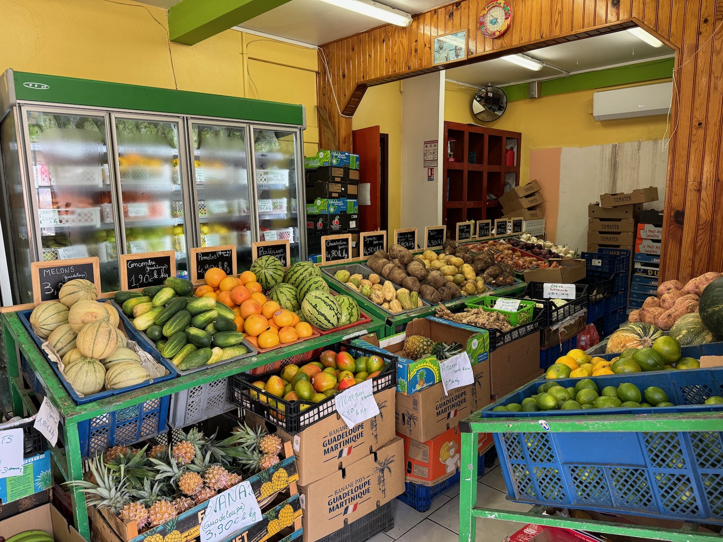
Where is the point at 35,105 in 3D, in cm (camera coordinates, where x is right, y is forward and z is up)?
(-230, 342, 117)

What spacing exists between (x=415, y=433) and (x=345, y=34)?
4.97 m

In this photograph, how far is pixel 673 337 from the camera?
2346mm

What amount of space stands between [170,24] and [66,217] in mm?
2354

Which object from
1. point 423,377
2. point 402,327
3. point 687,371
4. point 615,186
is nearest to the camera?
point 687,371

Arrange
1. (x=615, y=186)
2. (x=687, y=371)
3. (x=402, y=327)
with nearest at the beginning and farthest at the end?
(x=687, y=371) → (x=402, y=327) → (x=615, y=186)

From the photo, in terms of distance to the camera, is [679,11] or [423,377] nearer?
[423,377]

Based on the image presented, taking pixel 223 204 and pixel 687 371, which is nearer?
pixel 687 371

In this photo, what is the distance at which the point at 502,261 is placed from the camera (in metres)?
4.71

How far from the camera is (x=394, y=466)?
2525 mm

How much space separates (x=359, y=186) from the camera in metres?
6.75

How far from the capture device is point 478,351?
2.88 metres

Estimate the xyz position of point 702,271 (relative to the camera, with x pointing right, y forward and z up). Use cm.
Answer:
(238, 338, -1)

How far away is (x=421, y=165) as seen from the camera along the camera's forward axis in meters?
7.11

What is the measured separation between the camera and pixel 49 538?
6.62 feet

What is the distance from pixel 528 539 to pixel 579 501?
351 mm

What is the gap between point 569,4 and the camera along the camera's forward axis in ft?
13.0

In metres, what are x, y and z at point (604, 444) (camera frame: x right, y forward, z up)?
(0.76, 1.51, -0.54)

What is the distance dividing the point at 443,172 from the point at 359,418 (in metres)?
5.91

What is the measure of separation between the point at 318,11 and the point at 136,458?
4647 mm

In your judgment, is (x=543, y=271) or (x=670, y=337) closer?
(x=670, y=337)

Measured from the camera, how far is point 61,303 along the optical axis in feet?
7.83

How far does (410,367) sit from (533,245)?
3586mm
